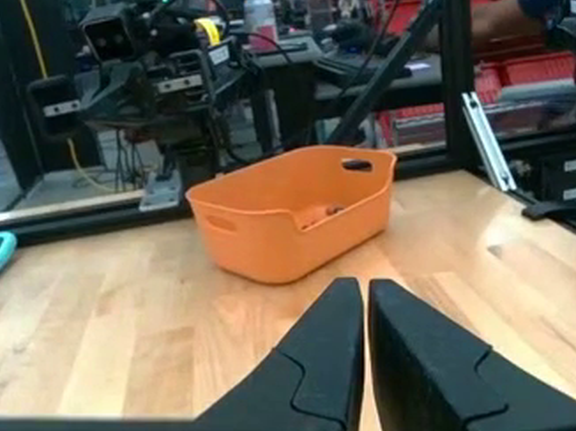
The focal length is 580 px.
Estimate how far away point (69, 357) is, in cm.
45.7
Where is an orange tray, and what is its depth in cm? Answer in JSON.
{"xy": [280, 230], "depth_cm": 51.2}
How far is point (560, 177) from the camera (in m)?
0.817
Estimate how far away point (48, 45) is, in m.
3.575
